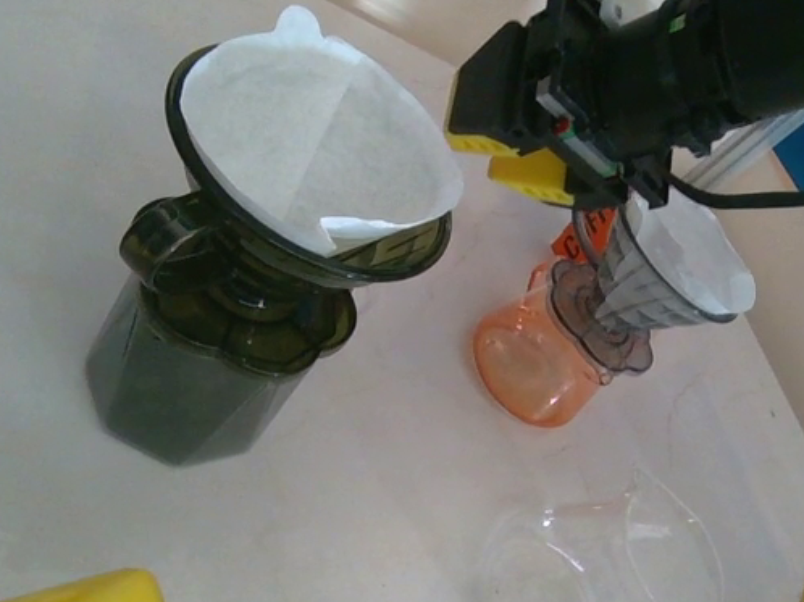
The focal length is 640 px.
### For a robot that picked up the orange cup near (x=531, y=362), which way would it carry it to reach the dark dripper near (x=299, y=254), left or right in the frame?
left

### Given the orange cup near (x=531, y=362), is the dark jar near (x=196, y=365) left or right of it in the image?
left

### Alignment check: must the white paper coffee filter near (x=312, y=136) move left or right in the picture to be in line with the fixed gripper?
right

### Measured from the white paper coffee filter near (x=312, y=136), is the dark dripper near (x=299, y=254) up or down in the camera frame?
down

### If the robot picked up the orange cup near (x=531, y=362), which way would it have to carry it in the image to reach the white paper coffee filter near (x=312, y=136), down or up?
up

### In this wrist-camera image, is the orange cup near (x=531, y=362) closer to the camera than the dark dripper near (x=299, y=254) or farther from it?
farther

